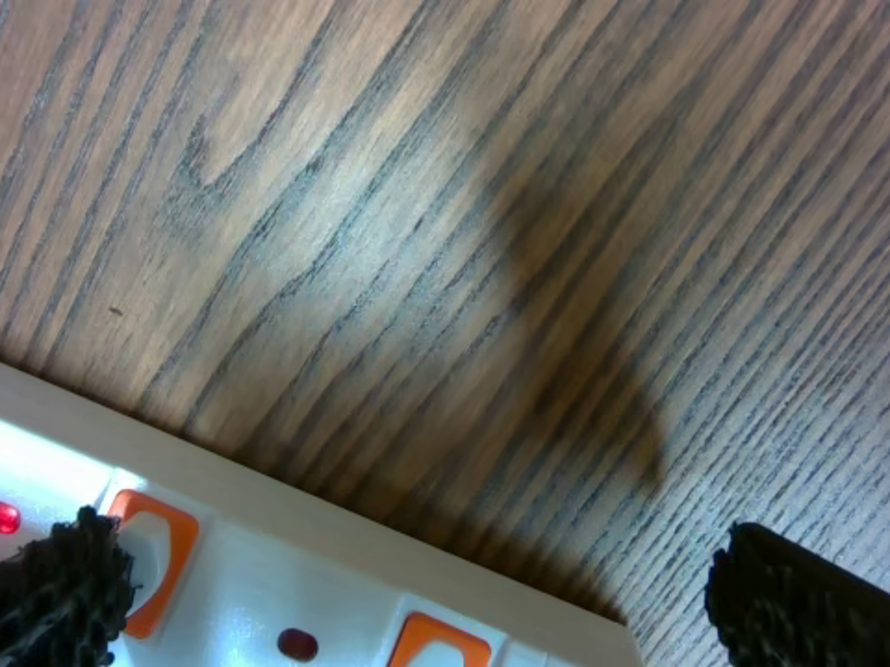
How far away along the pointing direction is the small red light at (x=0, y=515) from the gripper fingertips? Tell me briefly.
6 mm more.

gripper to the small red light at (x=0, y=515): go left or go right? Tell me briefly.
Left, that's it.

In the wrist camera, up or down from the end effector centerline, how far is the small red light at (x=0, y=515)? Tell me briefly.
About 1 mm up.

